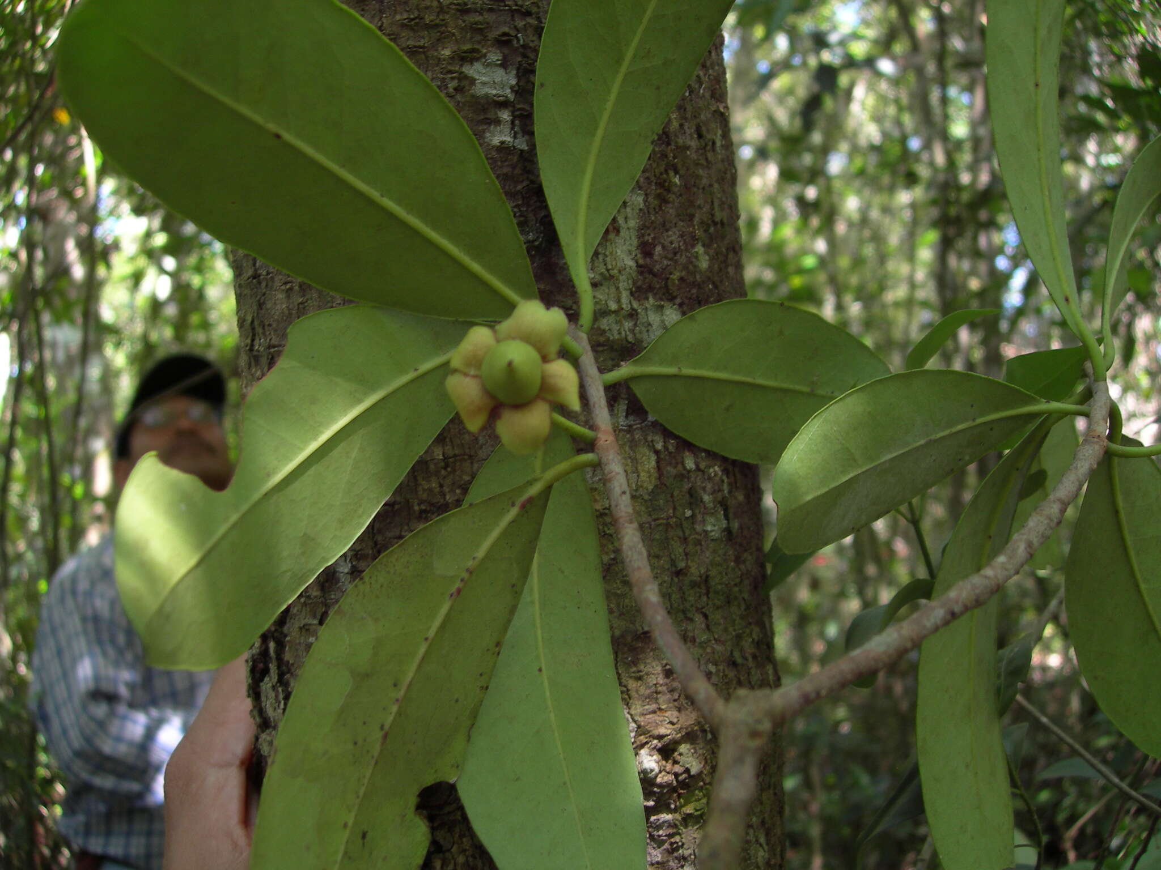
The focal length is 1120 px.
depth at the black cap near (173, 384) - 185.2 cm.
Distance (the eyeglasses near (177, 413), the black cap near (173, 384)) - 6.0 cm.
